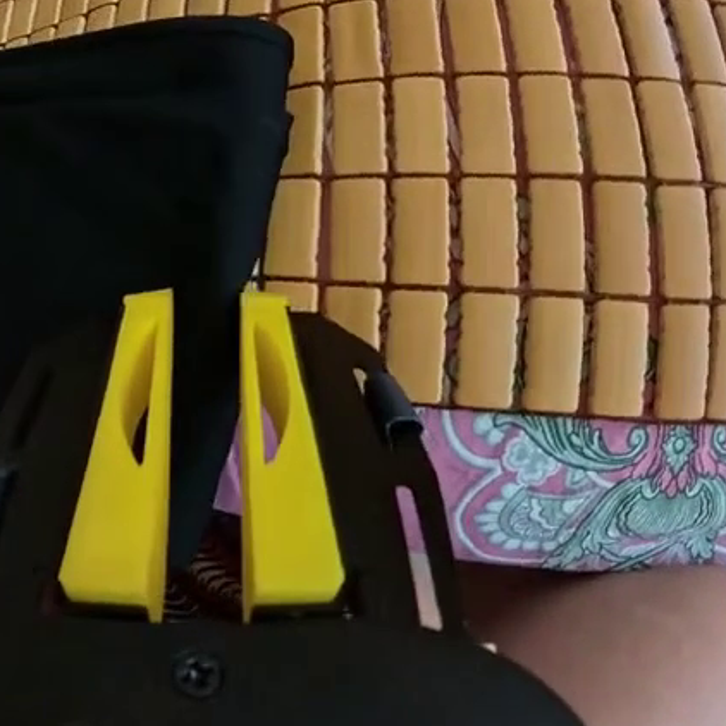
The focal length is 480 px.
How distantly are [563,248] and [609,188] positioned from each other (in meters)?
0.029

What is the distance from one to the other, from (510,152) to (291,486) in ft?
0.489

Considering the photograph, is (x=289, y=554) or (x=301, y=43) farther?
(x=301, y=43)

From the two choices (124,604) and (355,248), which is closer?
(124,604)

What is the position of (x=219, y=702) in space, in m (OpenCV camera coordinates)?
(-0.013, 0.038, 0.045)

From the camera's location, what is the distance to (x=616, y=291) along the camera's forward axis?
6.55 inches

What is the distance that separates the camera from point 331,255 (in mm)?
182

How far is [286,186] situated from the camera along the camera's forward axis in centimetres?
18.3

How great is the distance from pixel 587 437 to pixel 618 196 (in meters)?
0.085

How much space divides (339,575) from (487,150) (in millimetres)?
156

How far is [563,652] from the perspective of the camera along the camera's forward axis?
192mm

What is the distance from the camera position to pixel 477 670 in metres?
0.055

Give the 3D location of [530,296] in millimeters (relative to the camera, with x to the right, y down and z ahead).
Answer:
(61, -22, 173)

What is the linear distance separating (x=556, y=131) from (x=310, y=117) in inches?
3.81

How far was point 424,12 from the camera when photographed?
0.554 feet

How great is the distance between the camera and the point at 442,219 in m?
0.174

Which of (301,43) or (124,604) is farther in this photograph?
(301,43)

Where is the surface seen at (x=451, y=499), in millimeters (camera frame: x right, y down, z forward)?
(36, 53, 190)

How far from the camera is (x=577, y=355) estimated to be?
0.170 m

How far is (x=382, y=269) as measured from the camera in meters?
0.178

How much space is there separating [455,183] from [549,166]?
36 mm
